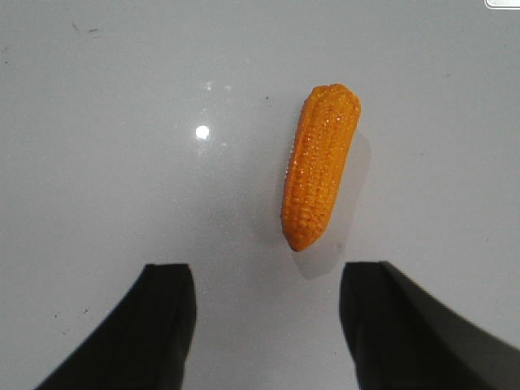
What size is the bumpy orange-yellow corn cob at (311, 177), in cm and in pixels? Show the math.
Actual span ≈ 13.5 cm
Edge pixels: (291, 247), (338, 84)
Span in the image = √((338 − 291)² + (247 − 84)²) = 170 px
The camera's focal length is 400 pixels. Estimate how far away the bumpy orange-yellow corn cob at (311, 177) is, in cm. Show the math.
Depth = focal length × actual span ÷ span in the image = 400 × 13.5 ÷ 170 = 31.8 cm
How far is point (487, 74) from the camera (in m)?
0.360
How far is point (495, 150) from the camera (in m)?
0.331
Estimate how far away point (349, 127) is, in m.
0.309
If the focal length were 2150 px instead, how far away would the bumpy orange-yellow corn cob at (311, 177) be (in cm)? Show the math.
Depth = focal length × actual span ÷ span in the image = 2150 × 13.5 ÷ 170 = 170.7 cm
